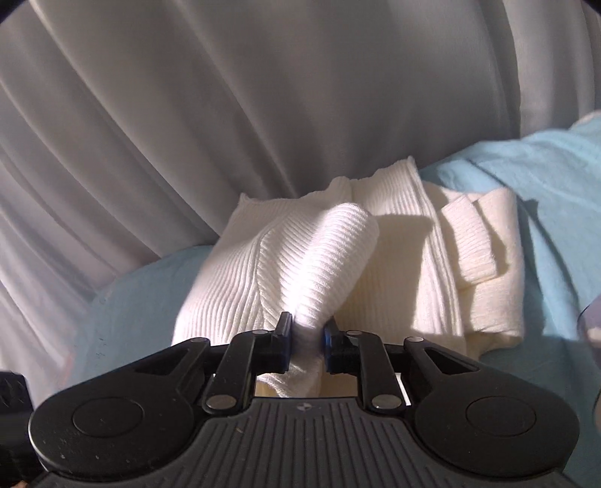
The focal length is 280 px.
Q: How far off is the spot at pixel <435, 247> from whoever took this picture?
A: About 17.1 cm.
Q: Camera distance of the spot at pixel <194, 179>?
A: About 34.8 cm.
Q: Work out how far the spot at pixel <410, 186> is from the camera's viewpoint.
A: About 23.0 cm.
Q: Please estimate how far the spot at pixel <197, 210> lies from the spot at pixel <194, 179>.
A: About 5.1 cm.
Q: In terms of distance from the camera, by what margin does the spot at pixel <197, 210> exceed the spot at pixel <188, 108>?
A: About 11.0 cm.
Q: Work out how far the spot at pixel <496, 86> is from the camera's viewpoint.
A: About 25.6 cm.
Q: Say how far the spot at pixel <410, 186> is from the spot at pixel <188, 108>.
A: About 25.8 cm.
